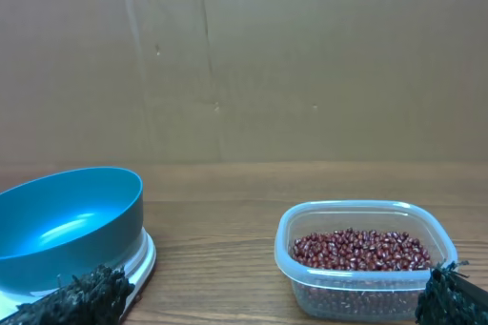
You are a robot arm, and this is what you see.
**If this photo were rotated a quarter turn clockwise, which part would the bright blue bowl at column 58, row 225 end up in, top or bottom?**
top

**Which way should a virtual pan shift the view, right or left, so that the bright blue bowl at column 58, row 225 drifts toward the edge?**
right

